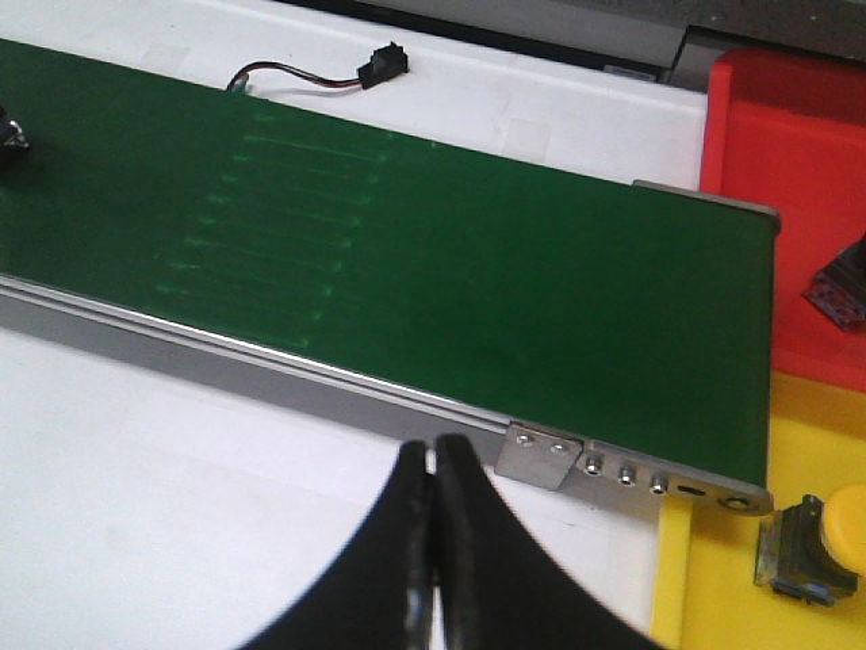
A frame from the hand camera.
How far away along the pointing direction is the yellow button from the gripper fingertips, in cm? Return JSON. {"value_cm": 12.3}
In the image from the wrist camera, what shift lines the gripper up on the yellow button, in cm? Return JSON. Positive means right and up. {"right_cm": 16.0, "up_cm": -10.1}
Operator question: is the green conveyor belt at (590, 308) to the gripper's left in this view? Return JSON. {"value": false}
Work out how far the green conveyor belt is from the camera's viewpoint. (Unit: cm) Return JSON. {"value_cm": 32.4}
